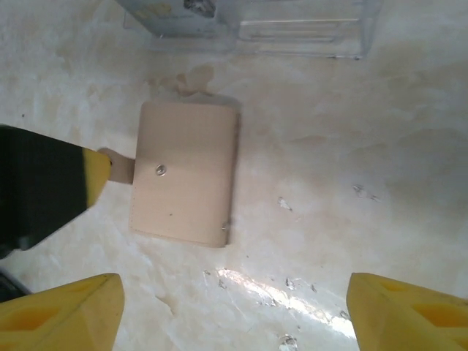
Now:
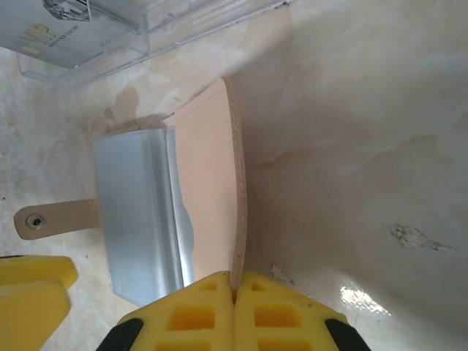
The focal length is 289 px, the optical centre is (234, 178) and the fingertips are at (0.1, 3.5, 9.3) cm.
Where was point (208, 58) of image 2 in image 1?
[276, 68]
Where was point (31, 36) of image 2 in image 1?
[153, 8]
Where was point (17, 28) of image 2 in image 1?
[149, 1]
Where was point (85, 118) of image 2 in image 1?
[154, 74]
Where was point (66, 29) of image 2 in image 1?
[183, 14]
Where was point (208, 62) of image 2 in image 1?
[275, 70]
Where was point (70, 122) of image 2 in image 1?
[137, 73]
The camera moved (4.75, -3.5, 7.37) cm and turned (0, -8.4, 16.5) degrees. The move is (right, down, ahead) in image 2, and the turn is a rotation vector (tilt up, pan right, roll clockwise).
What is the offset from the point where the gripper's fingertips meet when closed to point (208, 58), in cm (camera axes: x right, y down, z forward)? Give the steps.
In image 1: (276, 68)
Lens distortion: small
With the camera's turn undone = (276, 68) rotated by (0, 8.4, -16.5) degrees = (286, 52)
Disparity in x = 286 − 208 = 78 px
Pixels from centre = 286 − 234 = 52 px
Depth = (focal length × move right − pixels from centre × move ahead) / disparity = (289 × 4.75 − 52 × 7.37) / 78 = (1372.75 − 383.24) / 78 = 989.51 / 78 = 12.7 cm
Right of the camera = (x − centre x) × depth / focal length = (208 − 234) × 12.7 / 289 = -1.1 cm
Down from the camera = (y − centre y) × depth / focal length = (58 − 178) × 12.7 / 289 = -5.3 cm
Offset = (right, down, depth) − fingertips = (-1.1, -5.3, 12.7) − (0.1, 3.5, 9.3) = (-1.2, -8.8, 3.4) cm
Between the fingers? no
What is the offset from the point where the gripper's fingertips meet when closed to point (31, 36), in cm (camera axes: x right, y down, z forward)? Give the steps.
In image 1: (153, 8)
Lens distortion: small
With the camera's turn undone = (153, 8) rotated by (0, 8.4, -16.5) degrees = (154, 38)
Disparity in x = 154 − 31 = 123 px
Pixels from centre = 154 − 234 = -80 px
Depth = (focal length × move right − pixels from centre × move ahead) / disparity = (289 × 4.75 − (-80) × 7.37) / 123 = (1372.75 − (-589.6)) / 123 = 1962.35 / 123 = 16.0 cm
Right of the camera ≈ -11.4 cm
Down from the camera ≈ -8.1 cm
Offset = (right, down, depth) − fingertips = (-11.4, -8.1, 16.0) − (0.1, 3.5, 9.3) = (-11.5, -11.6, 6.7) cm
Between the fingers? no
